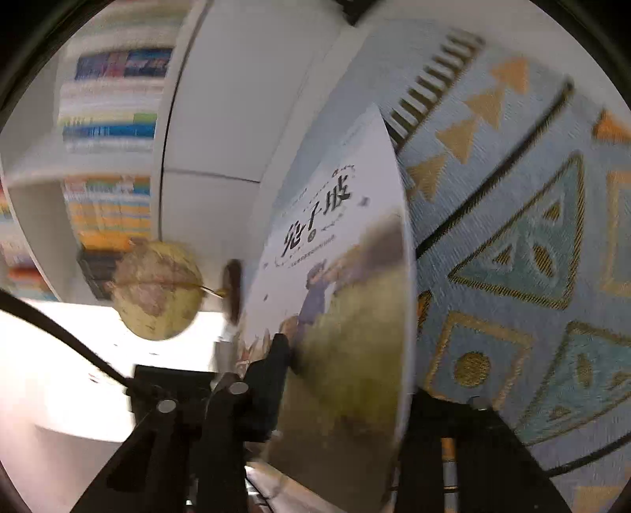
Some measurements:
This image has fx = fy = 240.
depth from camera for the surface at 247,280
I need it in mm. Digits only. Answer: 395
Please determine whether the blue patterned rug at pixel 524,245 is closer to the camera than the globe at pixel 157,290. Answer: Yes
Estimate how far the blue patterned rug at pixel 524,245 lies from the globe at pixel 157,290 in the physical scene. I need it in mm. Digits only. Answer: 438
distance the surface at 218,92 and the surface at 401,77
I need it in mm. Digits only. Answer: 259
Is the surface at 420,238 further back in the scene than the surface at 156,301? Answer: No
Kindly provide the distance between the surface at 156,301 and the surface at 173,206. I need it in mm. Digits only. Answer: 180
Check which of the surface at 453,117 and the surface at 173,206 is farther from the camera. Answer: surface at 173,206
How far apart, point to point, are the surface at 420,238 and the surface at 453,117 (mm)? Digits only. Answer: 72
